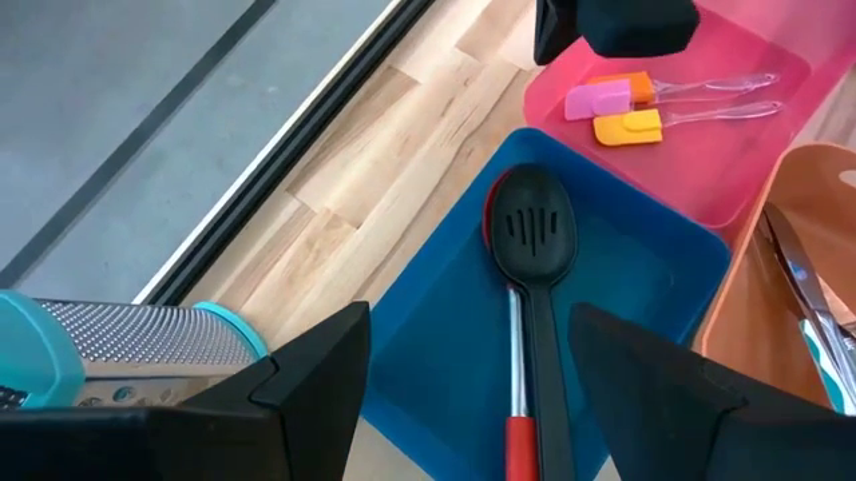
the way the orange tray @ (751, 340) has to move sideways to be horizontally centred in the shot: left.
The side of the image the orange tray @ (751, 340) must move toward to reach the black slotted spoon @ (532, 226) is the left.
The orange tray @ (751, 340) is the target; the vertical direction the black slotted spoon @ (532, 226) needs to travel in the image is down.
